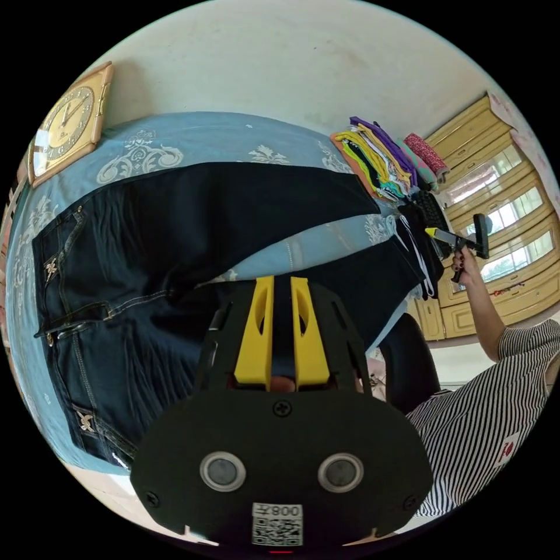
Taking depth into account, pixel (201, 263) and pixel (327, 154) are 97.5 cm apart.
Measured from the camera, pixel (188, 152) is 41.2 cm away.
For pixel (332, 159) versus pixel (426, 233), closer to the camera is pixel (426, 233).
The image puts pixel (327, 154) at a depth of 78.6 cm.
